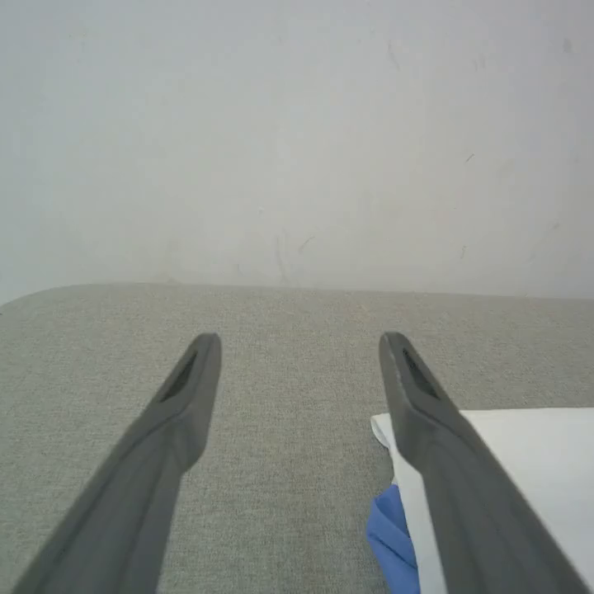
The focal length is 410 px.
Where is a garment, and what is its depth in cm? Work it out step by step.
Location: (388, 529)
Opposite edges: (371, 547), (410, 537)
Size in the image = √((410 - 371)² + (547 - 537)²) = 40 px
Actual size ≈ 1.9 cm
Distance = focal length · actual size / size in the image = 410 · 1.9 / 40 = 19.5 cm
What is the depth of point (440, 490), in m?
0.07
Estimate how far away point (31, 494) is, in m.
0.22
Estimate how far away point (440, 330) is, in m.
0.35
